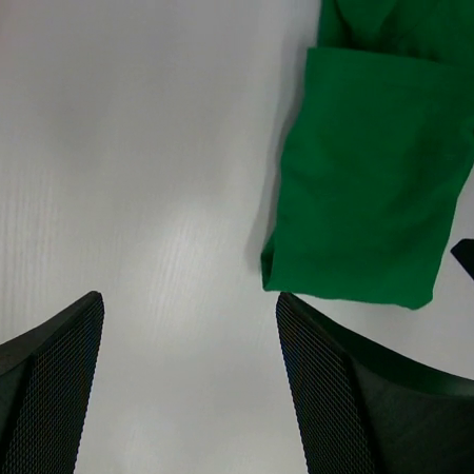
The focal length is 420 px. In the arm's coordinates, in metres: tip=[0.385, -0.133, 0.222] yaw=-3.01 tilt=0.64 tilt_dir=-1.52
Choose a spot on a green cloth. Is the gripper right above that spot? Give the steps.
Green cloth: pixel (409, 79)
Spot straight below the gripper: (175, 218)
Error right in the image ≈ 0.177 m
Error up in the image ≈ 0.109 m
Image right, in the arm's axes = (cos(yaw), sin(yaw)) = (cos(-3.01), sin(-3.01)) = (-0.991, -0.131)
Image up, in the arm's axes = (-sin(yaw), cos(yaw)) = (0.131, -0.991)
Move = error right × image right + error up × image up = 0.177 × (-0.991, -0.131) + 0.109 × (0.131, -0.991) = (-0.161, -0.131) m
Goal = tip + move = (0.385, -0.133) + (-0.161, -0.131) = (0.224, -0.264) m
Distance to move = √((-0.161)² + (-0.131)²) = 0.208 m
Lined up (within 0.02 m)? 0.208 ≥ 0.02, so no
